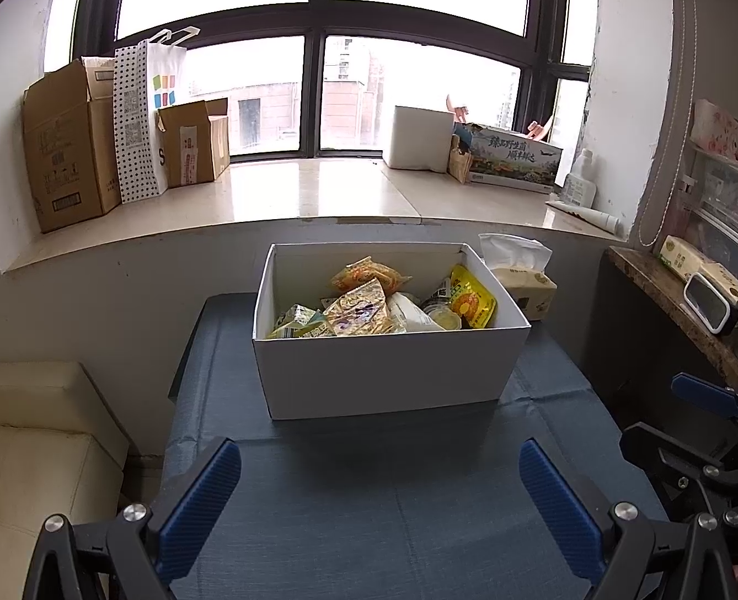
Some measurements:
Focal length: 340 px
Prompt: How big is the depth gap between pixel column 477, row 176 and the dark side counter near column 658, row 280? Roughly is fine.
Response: 12 in

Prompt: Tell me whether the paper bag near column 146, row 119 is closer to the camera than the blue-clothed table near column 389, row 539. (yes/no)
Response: no

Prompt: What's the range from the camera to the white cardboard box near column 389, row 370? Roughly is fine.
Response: 13 in

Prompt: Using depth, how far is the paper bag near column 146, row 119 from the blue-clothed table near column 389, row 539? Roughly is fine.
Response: 34 in

